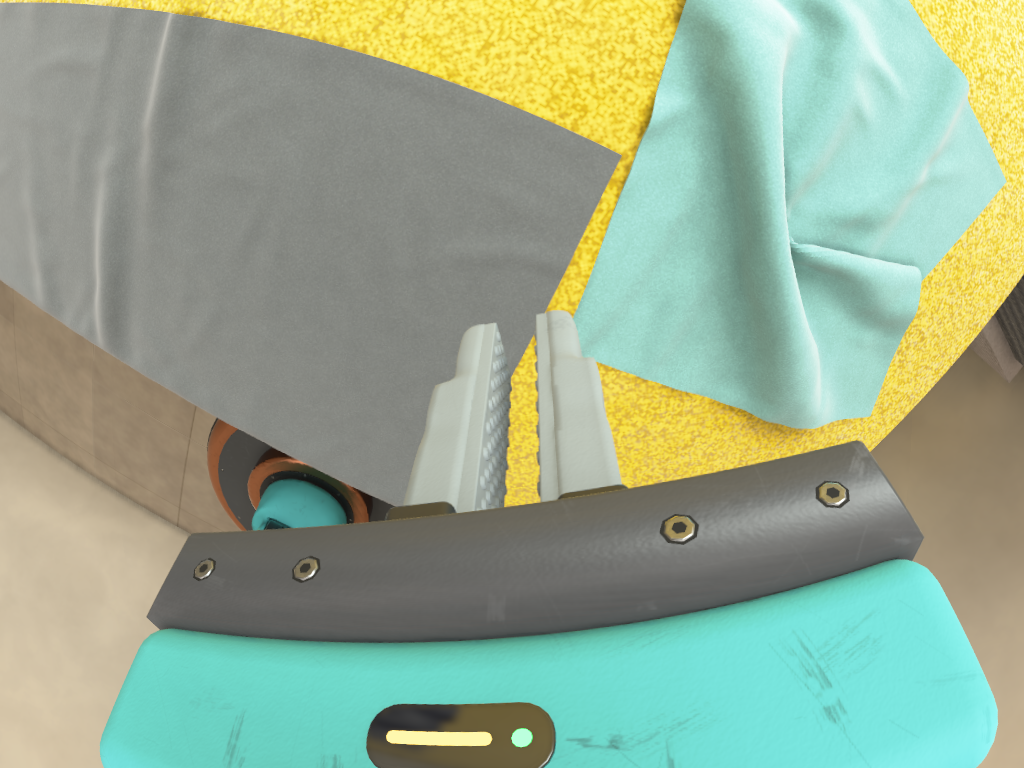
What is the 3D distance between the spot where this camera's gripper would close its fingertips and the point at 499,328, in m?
0.28

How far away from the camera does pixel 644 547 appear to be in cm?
5.7

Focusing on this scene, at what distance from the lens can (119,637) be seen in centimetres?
130.8

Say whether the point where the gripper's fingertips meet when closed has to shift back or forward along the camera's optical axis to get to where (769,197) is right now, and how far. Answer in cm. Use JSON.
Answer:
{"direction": "forward", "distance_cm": 16.3}

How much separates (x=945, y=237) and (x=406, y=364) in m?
0.54

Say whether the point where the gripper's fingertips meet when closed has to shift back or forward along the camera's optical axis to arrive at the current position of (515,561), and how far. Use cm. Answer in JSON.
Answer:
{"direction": "back", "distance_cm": 9.3}

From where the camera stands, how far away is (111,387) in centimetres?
139.3

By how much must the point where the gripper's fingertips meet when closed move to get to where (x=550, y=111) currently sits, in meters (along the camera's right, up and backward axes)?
(0.025, 0.186, -0.180)

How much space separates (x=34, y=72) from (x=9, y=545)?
196.4 cm

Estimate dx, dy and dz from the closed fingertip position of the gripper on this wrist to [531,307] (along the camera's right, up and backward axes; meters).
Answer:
(0.013, 0.052, -0.266)

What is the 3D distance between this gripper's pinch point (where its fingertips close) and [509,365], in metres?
0.30

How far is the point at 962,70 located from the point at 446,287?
0.52m

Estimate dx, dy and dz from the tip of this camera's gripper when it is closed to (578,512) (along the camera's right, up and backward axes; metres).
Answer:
(0.005, -0.028, 0.089)

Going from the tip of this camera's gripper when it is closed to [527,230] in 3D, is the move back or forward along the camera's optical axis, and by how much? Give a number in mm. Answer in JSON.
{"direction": "forward", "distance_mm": 230}

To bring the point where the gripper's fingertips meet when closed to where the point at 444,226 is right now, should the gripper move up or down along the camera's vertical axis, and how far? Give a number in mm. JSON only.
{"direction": "up", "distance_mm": 111}

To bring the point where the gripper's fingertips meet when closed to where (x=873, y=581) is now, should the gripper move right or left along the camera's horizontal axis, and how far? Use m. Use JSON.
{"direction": "right", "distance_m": 0.036}

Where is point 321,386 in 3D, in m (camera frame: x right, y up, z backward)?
(-0.183, -0.002, -0.468)

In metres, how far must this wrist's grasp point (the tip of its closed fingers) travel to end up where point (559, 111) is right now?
0.26

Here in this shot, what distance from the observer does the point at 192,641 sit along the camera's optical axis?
0.06 meters

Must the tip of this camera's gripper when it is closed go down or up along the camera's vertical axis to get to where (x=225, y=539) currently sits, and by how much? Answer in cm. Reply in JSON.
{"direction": "down", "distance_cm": 3.7}
